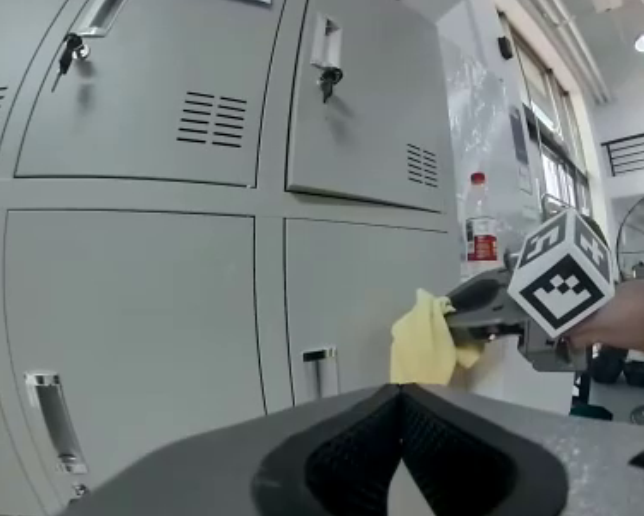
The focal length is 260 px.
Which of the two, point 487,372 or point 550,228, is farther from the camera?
point 487,372

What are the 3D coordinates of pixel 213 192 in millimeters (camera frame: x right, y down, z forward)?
(-112, -65, 264)

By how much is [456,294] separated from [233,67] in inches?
14.98

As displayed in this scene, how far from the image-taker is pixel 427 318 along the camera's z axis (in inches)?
10.05

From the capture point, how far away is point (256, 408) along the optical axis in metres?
0.263

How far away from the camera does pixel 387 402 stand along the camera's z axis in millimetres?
89

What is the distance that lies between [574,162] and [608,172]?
2226 millimetres

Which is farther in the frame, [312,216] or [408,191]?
[408,191]

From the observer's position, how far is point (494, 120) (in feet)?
1.990

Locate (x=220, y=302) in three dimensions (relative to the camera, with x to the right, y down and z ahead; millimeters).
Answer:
(-102, 43, 261)

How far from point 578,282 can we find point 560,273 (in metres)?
0.016

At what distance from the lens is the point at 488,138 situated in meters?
0.586

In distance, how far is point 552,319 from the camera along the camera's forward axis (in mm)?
152

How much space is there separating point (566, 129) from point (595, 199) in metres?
1.443

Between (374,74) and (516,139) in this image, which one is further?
(516,139)

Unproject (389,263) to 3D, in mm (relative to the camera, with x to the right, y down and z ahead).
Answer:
(89, 7, 337)

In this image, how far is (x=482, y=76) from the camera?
60.4cm

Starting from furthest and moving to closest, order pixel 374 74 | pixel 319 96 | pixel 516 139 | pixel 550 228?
pixel 516 139
pixel 374 74
pixel 319 96
pixel 550 228

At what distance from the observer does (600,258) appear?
0.132 m

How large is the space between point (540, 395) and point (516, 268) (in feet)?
1.660

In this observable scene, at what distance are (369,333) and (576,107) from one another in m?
6.448

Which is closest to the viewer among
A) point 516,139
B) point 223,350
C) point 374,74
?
point 223,350

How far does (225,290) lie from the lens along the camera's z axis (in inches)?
10.36
